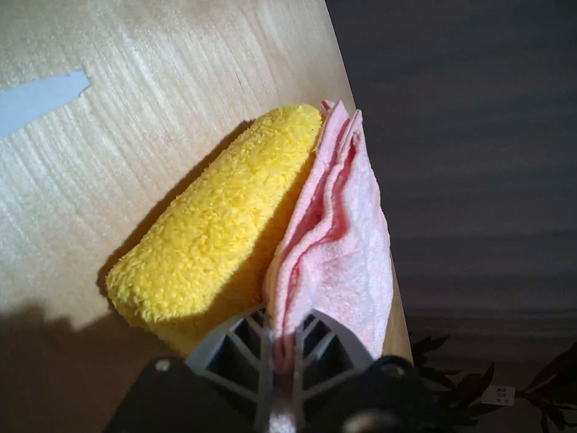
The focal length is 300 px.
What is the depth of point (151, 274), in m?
0.109
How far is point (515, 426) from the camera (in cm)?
93.8
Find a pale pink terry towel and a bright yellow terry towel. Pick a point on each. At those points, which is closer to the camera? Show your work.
Pale pink terry towel: at (331, 263), depth ≈ 13.3 cm
Bright yellow terry towel: at (196, 270), depth ≈ 11.3 cm
Comparison: 11.3 < 13.3
Answer: bright yellow terry towel
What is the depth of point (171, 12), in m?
0.150
